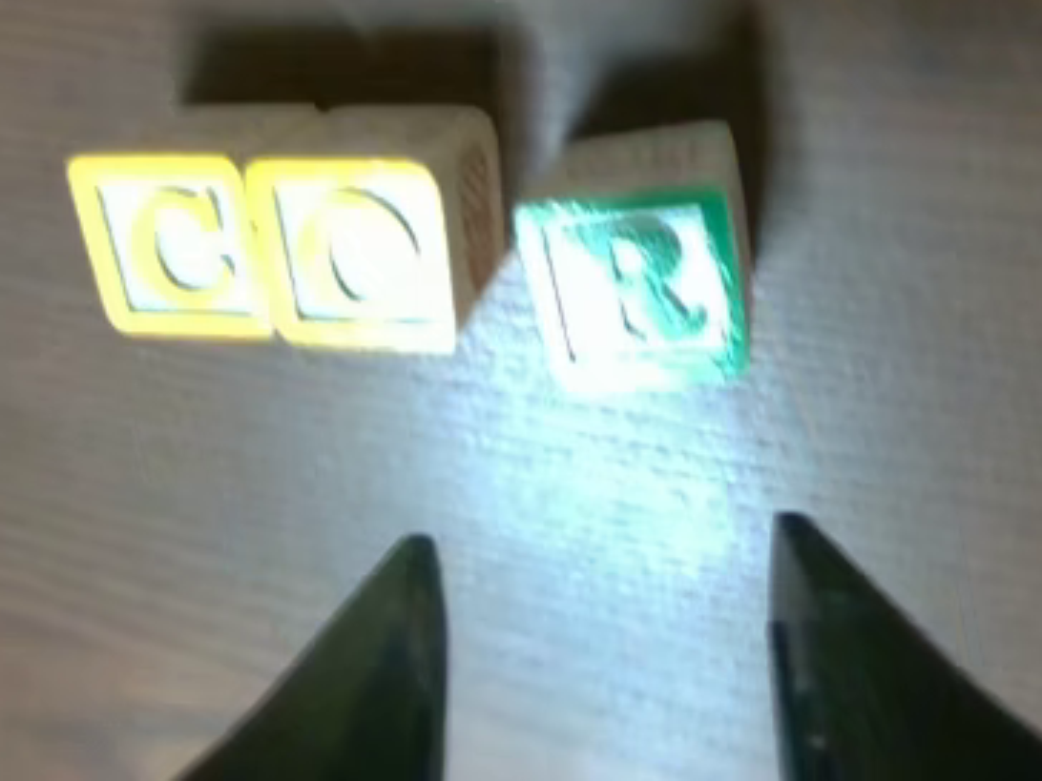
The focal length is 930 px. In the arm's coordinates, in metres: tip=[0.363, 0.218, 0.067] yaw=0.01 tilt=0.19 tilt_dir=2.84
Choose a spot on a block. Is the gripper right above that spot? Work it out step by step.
Block: pixel (631, 224)
Where the gripper would land: (636, 393)
Gap right in the image ≈ -0.002 m
Gap up in the image ≈ 0.026 m
Image right, in the arm's axes = (cos(yaw), sin(yaw)) = (cos(0.01), sin(0.01)) = (1.000, 0.010)
Image up, in the arm's axes = (-sin(yaw), cos(yaw)) = (-0.010, 1.000)
Move = gap right × image right + gap up × image up = -0.002 × (1.000, 0.010) + 0.026 × (-0.010, 1.000) = (-0.002, 0.026) m
New position = tip + move = (0.363, 0.218) + (-0.002, 0.026) = (0.361, 0.244) m
Distance to move = √((-0.002)² + 0.026²) = 0.026 m
Lined up (within 0.02 m)? 0.026 ≥ 0.02, so no
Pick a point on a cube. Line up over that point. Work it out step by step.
Cube: pixel (376, 204)
Where the gripper would land: (636, 393)
Gap right in the image ≈ -0.039 m
Gap up in the image ≈ 0.025 m
Image right, in the arm's axes = (cos(yaw), sin(yaw)) = (cos(0.01), sin(0.01)) = (1.000, 0.010)
Image up, in the arm's axes = (-sin(yaw), cos(yaw)) = (-0.010, 1.000)
Move = gap right × image right + gap up × image up = -0.039 × (1.000, 0.010) + 0.025 × (-0.010, 1.000) = (-0.039, 0.025) m
New position = tip + move = (0.363, 0.218) + (-0.039, 0.025) = (0.324, 0.243) m
Distance to move = √((-0.039)² + 0.025²) = 0.046 m
Lined up before moving (within 0.02 m)? 0.046 ≥ 0.02, so no
